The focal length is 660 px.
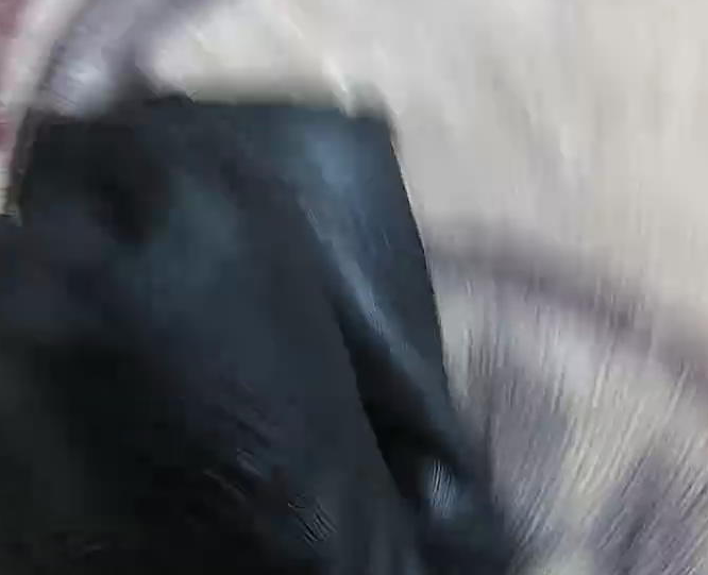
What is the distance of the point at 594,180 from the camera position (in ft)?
0.598

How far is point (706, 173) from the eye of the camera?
0.547 ft

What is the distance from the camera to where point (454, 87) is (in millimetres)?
202

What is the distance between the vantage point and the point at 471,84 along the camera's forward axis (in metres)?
0.199

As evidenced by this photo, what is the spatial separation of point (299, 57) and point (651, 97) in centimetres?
11.7

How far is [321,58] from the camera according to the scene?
222 millimetres

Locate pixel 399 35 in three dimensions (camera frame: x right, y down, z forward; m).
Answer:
(0.013, -0.085, 0.210)

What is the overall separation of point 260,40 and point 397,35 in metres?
0.053

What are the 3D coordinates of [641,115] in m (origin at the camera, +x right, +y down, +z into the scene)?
(0.079, -0.054, 0.175)

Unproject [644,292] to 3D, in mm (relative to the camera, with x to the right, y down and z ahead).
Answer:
(81, -2, 176)

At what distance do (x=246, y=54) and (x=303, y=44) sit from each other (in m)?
0.024

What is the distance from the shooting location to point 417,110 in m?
0.207

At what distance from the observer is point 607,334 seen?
0.592ft

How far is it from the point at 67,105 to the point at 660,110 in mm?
246

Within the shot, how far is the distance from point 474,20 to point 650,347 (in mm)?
114

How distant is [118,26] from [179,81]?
0.178 ft

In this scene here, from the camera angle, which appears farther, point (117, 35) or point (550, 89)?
point (117, 35)

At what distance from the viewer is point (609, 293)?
18.0 cm

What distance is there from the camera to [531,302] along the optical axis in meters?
0.191

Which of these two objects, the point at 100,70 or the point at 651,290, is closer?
the point at 651,290
